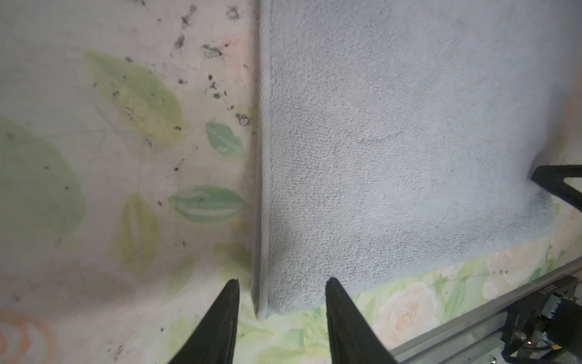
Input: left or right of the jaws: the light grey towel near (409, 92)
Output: right
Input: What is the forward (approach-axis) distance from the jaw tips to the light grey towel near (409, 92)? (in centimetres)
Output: 8.1 cm
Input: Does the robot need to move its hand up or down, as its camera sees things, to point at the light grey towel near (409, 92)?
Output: up
